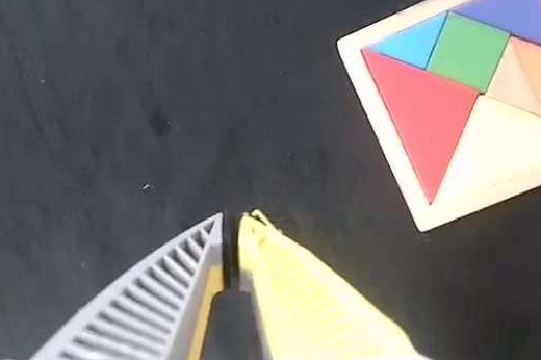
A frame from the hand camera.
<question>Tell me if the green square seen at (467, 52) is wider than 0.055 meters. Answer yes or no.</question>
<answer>No.</answer>
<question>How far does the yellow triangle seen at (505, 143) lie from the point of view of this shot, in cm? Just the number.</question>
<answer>26.6</answer>
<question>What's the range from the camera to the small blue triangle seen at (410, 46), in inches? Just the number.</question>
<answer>10.7</answer>
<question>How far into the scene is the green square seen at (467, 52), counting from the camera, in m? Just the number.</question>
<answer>0.266</answer>
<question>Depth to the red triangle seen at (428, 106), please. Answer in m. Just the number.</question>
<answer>0.270</answer>
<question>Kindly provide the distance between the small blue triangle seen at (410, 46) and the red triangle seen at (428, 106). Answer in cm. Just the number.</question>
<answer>3.6</answer>
